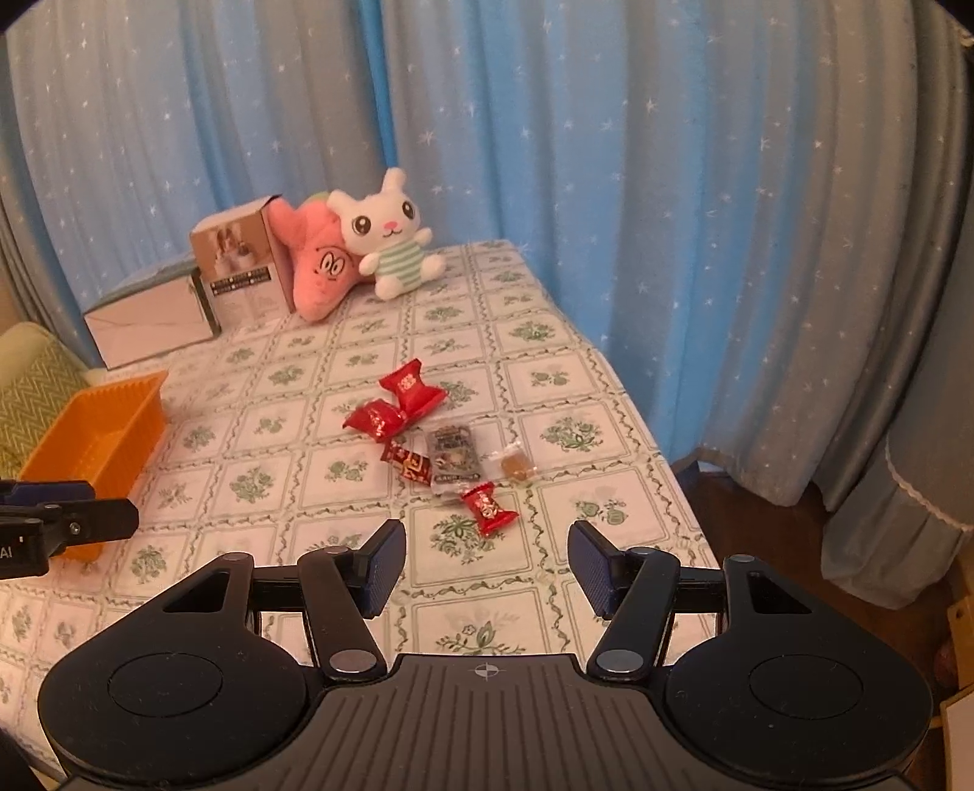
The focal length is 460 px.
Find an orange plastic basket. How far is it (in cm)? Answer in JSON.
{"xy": [103, 437], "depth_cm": 48.1}
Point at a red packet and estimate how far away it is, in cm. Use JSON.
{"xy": [414, 468], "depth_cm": 36.6}
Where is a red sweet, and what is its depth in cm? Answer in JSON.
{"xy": [377, 418], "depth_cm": 40.4}
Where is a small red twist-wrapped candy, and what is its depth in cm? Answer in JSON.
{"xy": [492, 517], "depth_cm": 32.6}
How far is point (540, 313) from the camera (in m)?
0.564
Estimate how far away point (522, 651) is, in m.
0.257
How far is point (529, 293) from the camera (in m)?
0.607
